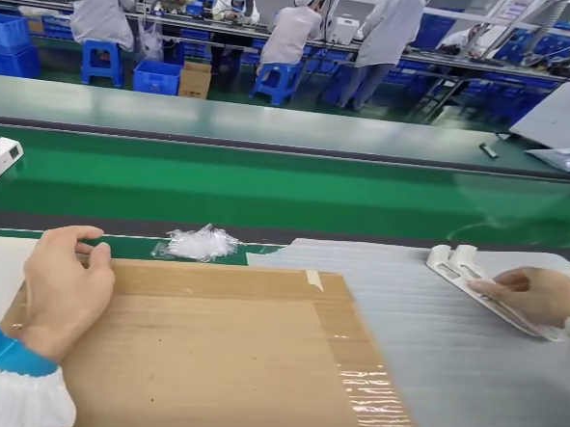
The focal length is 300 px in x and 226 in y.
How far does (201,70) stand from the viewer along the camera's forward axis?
242.5 centimetres

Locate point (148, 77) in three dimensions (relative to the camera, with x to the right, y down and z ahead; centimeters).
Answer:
(-122.5, -166.3, 248.6)

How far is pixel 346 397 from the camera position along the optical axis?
0.971 feet

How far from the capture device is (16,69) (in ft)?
6.99

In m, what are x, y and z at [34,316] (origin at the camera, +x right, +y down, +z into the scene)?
(-0.183, 0.104, 0.185)

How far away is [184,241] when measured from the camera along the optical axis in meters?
0.34

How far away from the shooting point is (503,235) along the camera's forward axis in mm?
1556

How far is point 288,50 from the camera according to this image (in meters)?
2.92

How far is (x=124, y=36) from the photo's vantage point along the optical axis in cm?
236.1

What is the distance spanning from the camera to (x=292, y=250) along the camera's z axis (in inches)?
17.06

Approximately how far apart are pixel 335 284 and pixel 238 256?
122 mm

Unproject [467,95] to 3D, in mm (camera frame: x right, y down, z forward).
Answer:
(2872, -2600, 5984)

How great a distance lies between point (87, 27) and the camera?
2210 millimetres
